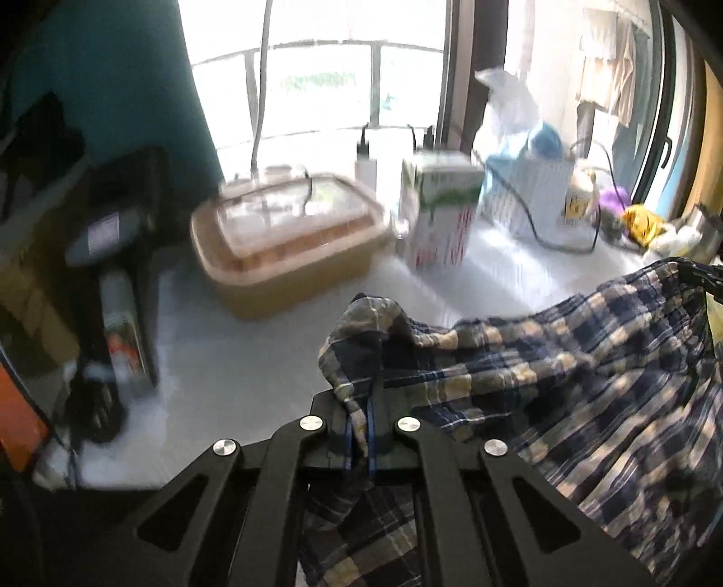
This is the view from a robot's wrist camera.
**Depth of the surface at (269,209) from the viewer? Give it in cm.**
22.3 cm

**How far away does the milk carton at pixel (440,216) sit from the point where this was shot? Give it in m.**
0.224 m

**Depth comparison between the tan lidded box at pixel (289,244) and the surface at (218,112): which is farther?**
the surface at (218,112)

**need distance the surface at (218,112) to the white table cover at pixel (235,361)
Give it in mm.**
1777 mm

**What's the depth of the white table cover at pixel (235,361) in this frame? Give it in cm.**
19.4 cm

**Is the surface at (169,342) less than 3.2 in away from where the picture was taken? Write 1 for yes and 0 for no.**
0

